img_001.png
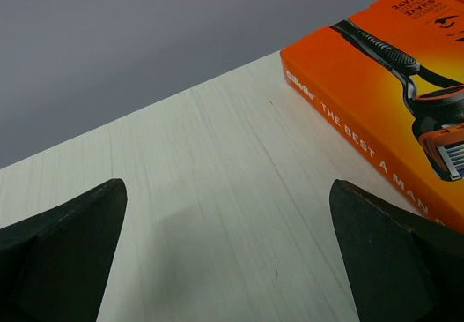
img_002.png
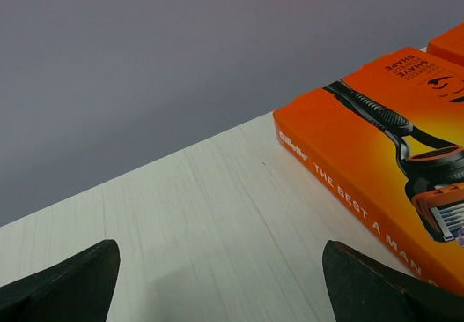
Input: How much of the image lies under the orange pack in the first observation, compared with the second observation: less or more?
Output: More
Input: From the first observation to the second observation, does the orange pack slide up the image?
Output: No
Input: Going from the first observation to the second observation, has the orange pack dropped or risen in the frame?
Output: Dropped
